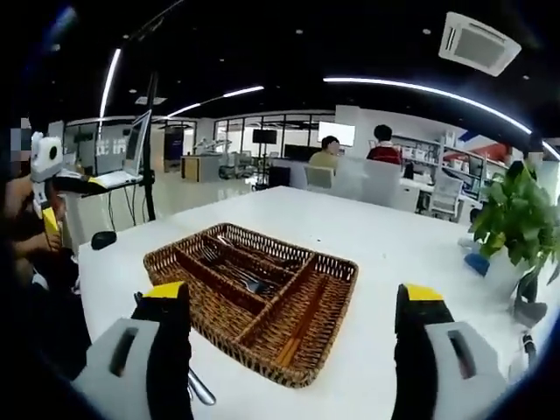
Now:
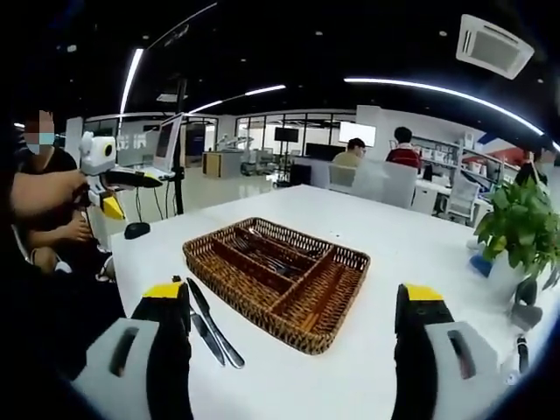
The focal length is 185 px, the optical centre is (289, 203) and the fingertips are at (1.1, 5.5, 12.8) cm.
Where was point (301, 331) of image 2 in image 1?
[277, 367]
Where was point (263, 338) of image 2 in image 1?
[235, 368]
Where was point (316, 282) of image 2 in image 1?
[295, 298]
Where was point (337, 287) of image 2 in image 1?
[321, 303]
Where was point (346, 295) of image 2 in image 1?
[332, 312]
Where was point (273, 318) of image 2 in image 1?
[242, 350]
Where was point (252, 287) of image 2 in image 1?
[220, 306]
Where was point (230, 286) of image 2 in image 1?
[193, 307]
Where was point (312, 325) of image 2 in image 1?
[292, 354]
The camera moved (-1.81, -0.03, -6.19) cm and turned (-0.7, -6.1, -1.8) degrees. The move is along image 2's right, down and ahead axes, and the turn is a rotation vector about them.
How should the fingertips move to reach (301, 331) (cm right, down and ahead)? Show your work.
Match in image 1: (277, 367)
Lens distortion: too large to triangulate
Depth ≈ 19.5 cm
Right of the camera ≈ 1.5 cm
Down from the camera ≈ 16.2 cm
From the fingertips = (right, down, depth) - fingertips = (1.5, 16.2, 19.5) - (1.1, 5.5, 12.8) = (0.4, 10.7, 6.7) cm
Is that point where the fingertips would close? no
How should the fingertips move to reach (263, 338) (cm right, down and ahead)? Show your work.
Match in image 1: (235, 368)
Lens distortion: too large to triangulate
Depth ≈ 22.4 cm
Right of the camera ≈ -4.0 cm
Down from the camera ≈ 20.4 cm
From the fingertips = (right, down, depth) - fingertips = (-4.0, 20.4, 22.4) - (1.1, 5.5, 12.8) = (-5.1, 14.9, 9.6) cm
Is that point where the fingertips would close? no
